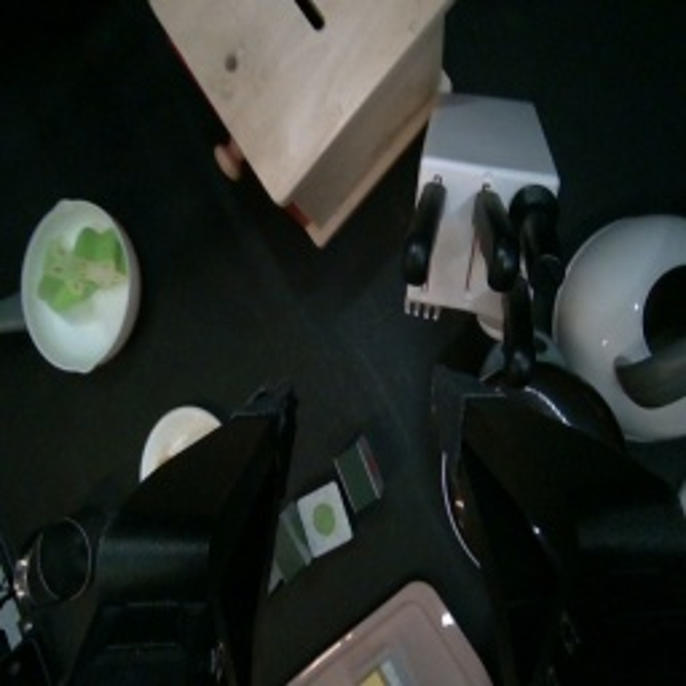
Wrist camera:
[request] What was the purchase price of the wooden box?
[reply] The photo cannot tell this.
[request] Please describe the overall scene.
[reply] A black two-fingered gripper reaches over a dark surface on which various household items are arranged. A wooden box stands at the top, a white block holding black-handled utensils and a rounded white vessel are on the right, and a white pan-like dish with green contents is on the left. Small blocks or cards and a pale pink container are visible near the bottom.
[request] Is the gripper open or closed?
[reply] The gripper is open.
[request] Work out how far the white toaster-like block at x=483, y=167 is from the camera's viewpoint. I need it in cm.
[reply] 21.3 centimeters
